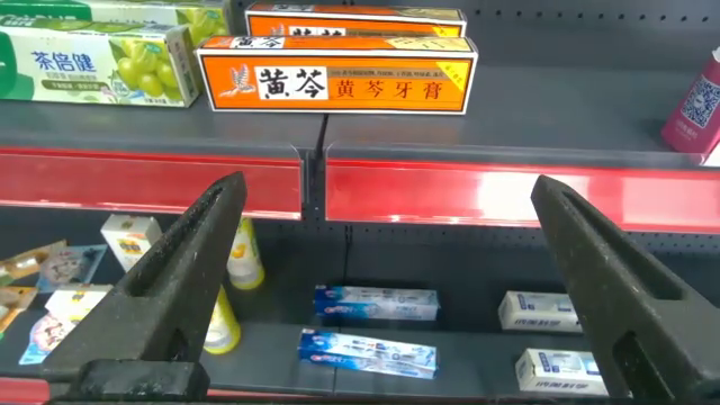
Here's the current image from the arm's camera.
How far from the camera would you say the yellow bottle at (223, 330) is, in inches? Just the number.

21.3

Looking at the picture, what's the actual width of the orange box at (271, 73), in inches? Just the number.

2.0

Between the red shelf lip at (406, 191) and the white box at (531, 311), what's the distance, in inches? Just the number.

17.8

Find which of the white box at (531, 311) and the orange box at (271, 73) lies farther from the camera.

white box

depth from camera for the red shelf lip at (406, 191)
(in inches) Just the number.

9.6

